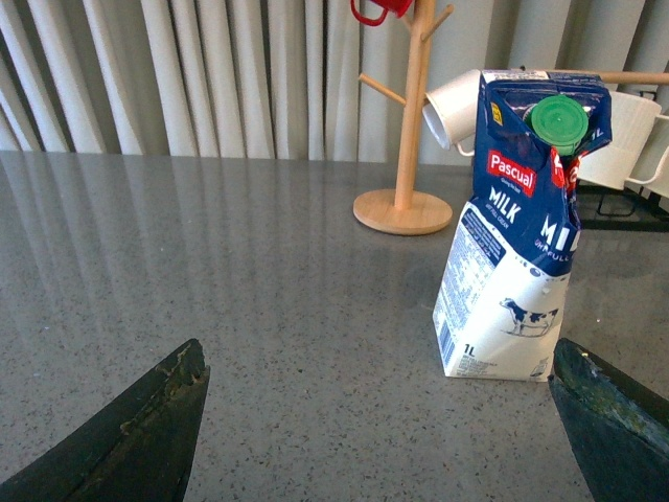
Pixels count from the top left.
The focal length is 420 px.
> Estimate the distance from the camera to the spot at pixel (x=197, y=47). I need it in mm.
Roughly 656 millimeters
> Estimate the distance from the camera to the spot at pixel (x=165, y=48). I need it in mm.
Roughly 659 millimeters
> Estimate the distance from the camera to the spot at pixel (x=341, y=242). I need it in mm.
Roughly 477 millimeters
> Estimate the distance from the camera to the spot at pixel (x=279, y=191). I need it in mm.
Roughly 613 millimeters
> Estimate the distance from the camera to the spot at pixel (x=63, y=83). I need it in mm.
Roughly 691 millimeters
